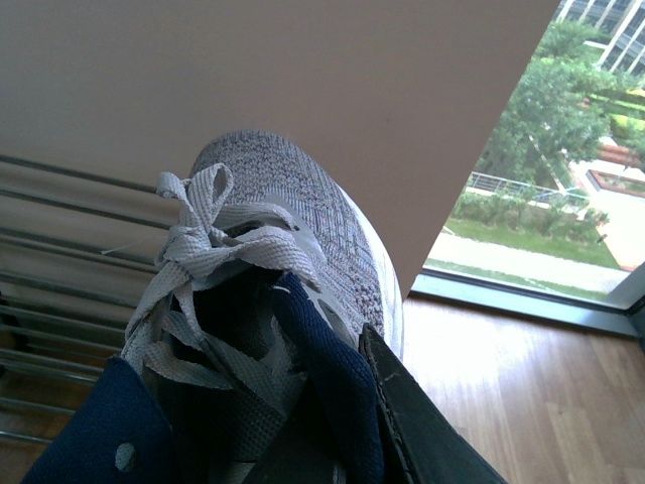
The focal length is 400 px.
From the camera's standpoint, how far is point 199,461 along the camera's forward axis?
3.71 inches

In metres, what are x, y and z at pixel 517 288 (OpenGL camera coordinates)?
(0.582, -0.126, -1.195)

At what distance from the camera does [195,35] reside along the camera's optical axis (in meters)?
0.38

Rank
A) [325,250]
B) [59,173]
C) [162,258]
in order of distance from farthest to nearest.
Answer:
[59,173]
[325,250]
[162,258]

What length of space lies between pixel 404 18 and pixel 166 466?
0.39 m

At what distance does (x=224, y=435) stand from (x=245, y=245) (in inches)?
1.82

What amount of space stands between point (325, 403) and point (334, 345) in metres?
0.01

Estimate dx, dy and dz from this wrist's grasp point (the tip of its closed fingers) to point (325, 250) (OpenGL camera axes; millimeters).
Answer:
(-7, 21, -23)

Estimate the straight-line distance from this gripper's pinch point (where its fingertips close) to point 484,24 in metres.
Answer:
0.36

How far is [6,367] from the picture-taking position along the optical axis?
28.08 inches

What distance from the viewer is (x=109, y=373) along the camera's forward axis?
3.39 inches

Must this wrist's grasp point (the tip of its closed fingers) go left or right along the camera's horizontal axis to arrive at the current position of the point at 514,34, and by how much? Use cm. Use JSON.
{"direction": "right", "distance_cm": 16.5}

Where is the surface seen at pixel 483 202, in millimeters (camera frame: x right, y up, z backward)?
(392, 109, -978)

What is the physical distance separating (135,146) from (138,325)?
427 millimetres

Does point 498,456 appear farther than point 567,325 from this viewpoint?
No

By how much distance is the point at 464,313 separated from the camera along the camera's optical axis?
1184 mm

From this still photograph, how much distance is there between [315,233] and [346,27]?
30.9cm

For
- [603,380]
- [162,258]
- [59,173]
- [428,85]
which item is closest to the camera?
[162,258]

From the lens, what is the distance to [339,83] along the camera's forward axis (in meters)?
0.40

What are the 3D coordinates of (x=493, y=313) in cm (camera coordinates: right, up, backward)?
(51.4, -20.0, -120.6)

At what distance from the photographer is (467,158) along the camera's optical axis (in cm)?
44.4

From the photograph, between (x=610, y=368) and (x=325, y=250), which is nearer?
(x=325, y=250)

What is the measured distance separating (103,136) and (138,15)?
0.482 ft

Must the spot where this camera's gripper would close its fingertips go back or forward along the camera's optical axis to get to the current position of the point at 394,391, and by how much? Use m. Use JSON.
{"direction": "back", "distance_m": 0.028}

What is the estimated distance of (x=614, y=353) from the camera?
1.18 meters

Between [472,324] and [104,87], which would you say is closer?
[104,87]

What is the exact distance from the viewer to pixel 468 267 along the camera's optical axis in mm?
1141
